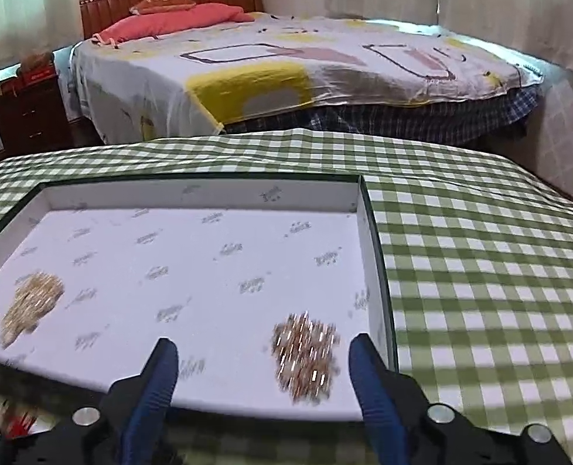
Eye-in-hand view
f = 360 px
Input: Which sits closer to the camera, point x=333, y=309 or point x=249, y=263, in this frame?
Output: Point x=333, y=309.
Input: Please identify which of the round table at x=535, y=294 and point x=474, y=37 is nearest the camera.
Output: The round table at x=535, y=294.
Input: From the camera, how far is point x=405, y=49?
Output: 953 mm.
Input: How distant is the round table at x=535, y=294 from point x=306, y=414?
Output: 218 mm.
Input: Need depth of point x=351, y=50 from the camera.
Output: 813 mm.
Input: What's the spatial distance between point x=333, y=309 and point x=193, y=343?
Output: 91 mm.
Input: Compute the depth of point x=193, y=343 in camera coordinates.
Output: 205 mm.
